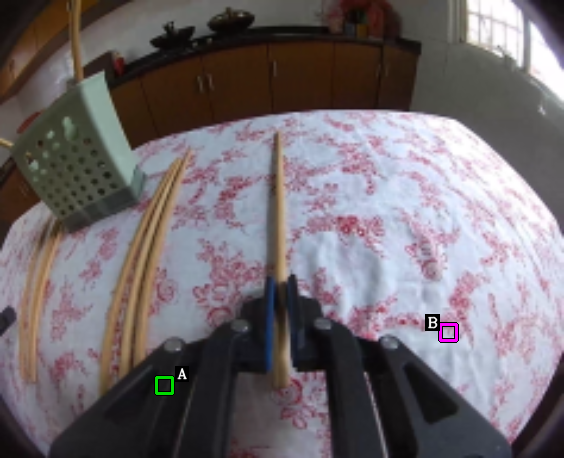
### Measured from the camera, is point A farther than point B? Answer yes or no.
no

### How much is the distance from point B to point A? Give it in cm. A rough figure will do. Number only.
15

